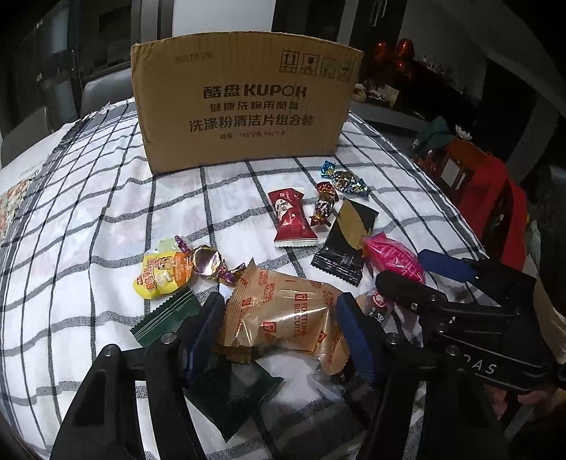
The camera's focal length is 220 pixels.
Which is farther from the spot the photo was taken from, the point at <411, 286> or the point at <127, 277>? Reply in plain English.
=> That would be the point at <127, 277>.
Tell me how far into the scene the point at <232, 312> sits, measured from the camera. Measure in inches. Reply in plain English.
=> It's about 4.3in away.
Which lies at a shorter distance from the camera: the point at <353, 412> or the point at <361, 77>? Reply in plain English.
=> The point at <353, 412>.
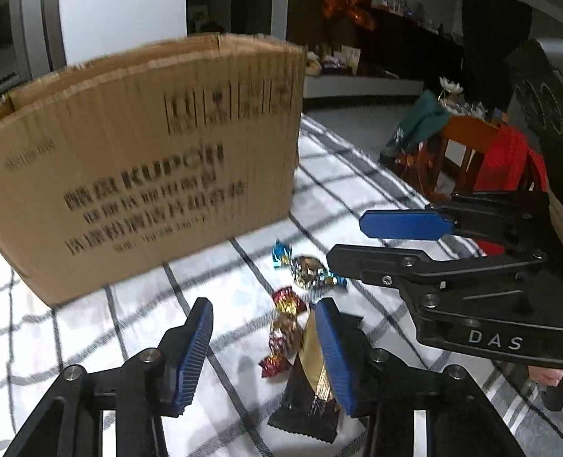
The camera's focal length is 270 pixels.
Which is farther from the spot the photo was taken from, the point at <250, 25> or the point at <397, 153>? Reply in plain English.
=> That would be the point at <250, 25>.
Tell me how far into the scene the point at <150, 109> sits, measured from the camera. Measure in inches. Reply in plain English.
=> It's about 4.7in away.
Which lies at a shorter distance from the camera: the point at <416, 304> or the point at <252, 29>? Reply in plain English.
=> The point at <416, 304>.
